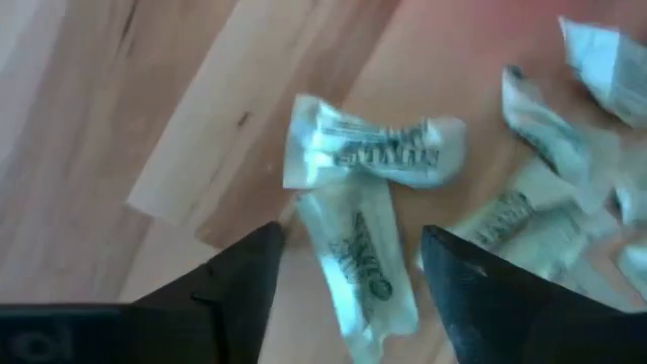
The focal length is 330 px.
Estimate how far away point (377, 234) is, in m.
0.108
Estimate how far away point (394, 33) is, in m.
0.100
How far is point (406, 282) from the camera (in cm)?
11.2
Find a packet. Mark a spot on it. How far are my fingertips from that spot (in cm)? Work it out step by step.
Where the fingertips would meet: pixel (356, 242), depth ≈ 11.0 cm
Packet: pixel (347, 213), depth ≈ 10.5 cm
Forward = object depth − fingertip depth = 10.5 − 11.0 = -0.5 cm
Right of the fingertips ≈ -0.3 cm
Down from the fingertips ≈ -1.0 cm
Distance = √(forward² + right² + down²) = √((-0.5)² + (-0.3)² + (-1.0)²) = 1.2 cm
